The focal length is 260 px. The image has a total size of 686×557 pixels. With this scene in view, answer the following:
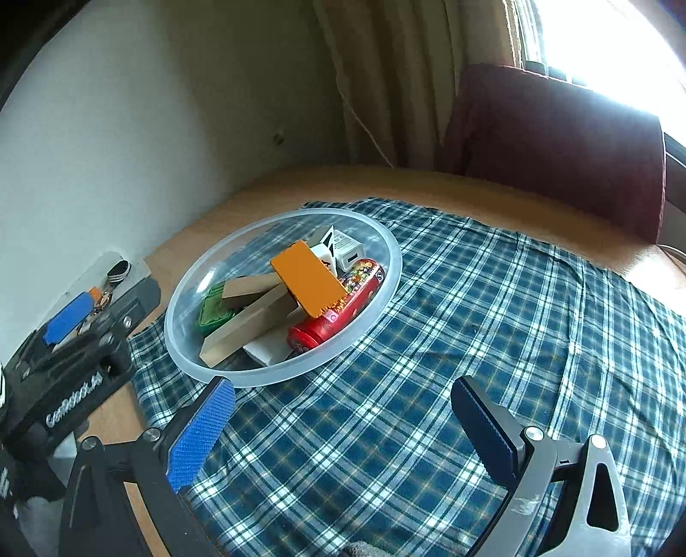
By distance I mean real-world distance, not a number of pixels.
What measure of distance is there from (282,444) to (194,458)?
0.098 m

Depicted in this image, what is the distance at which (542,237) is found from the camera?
0.839 feet

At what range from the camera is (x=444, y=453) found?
13.0cm

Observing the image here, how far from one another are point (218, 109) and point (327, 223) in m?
0.471

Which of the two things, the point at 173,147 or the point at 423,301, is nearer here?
the point at 423,301

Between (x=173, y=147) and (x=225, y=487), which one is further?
(x=173, y=147)

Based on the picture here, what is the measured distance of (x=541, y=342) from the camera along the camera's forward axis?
16.4 cm

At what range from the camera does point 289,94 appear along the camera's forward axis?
1.796ft

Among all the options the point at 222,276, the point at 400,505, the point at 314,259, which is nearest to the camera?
the point at 400,505

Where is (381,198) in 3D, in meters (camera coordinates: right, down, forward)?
(0.057, -0.158, 0.385)

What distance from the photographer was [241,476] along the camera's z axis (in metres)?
0.136

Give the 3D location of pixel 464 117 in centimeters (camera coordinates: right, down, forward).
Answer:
(24.4, -37.4, 40.4)

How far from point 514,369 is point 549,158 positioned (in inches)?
16.94

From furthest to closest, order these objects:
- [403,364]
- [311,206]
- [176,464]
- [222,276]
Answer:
[311,206]
[222,276]
[403,364]
[176,464]

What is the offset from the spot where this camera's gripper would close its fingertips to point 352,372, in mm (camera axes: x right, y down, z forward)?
(4, 15, 55)

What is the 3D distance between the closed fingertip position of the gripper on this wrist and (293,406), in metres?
0.067

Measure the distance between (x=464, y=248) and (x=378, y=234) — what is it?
0.100 m

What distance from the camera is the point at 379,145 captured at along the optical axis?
0.653 meters

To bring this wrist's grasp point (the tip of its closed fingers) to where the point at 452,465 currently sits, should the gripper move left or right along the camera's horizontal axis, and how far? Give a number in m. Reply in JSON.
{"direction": "right", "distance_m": 0.062}

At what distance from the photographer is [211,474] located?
13.7cm

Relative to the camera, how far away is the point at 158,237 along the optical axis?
0.475 meters

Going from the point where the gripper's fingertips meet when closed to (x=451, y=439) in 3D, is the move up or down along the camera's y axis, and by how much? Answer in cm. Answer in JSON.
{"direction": "down", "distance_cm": 4.8}

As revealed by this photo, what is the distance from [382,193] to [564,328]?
12.97 inches

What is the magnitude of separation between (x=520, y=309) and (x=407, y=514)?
18.2cm

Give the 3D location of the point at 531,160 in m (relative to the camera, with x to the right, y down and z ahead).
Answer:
(0.350, -0.262, 0.352)

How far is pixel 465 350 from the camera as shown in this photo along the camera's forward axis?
177mm

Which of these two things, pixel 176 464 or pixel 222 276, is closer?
pixel 176 464
